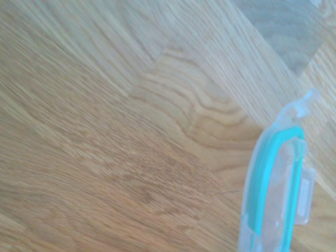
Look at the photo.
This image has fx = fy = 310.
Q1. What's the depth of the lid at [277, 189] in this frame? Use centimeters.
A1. 26.2

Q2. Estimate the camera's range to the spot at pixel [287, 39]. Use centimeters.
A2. 24.8

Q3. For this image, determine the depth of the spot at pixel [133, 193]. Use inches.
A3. 8.6

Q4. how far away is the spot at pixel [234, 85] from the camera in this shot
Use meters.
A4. 0.236

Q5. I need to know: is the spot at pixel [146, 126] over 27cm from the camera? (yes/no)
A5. No.

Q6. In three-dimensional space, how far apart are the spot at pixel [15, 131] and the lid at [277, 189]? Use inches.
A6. 7.9

